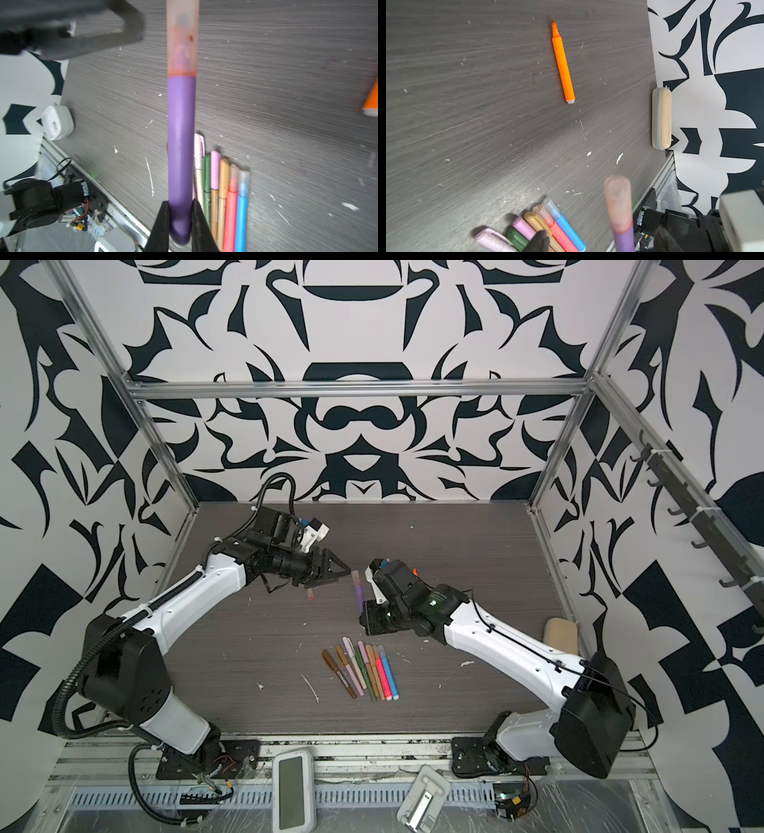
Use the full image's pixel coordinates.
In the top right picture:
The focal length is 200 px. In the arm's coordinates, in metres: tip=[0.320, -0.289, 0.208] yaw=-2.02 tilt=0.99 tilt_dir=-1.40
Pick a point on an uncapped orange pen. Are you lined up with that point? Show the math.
Uncapped orange pen: pixel (562, 63)
Spot straight below the gripper: (459, 185)
Offset right in the image ~ 0.132 m
Offset up in the image ~ 0.160 m
Image right, in the arm's axes = (cos(yaw), sin(yaw)) = (cos(-2.02), sin(-2.02)) = (-0.434, -0.901)
Image up, in the arm's axes = (-sin(yaw), cos(yaw)) = (0.901, -0.434)
Move = offset right * image right + offset up * image up = 0.132 * (-0.434, -0.901) + 0.160 * (0.901, -0.434) = (0.087, -0.188) m
Target = tip + move = (0.320, -0.289) + (0.087, -0.188) = (0.407, -0.477) m
Length of the move = sqrt(0.087**2 + (-0.188)**2) = 0.207 m
Lined up (within 0.02 m)? 0.207 >= 0.02, so no
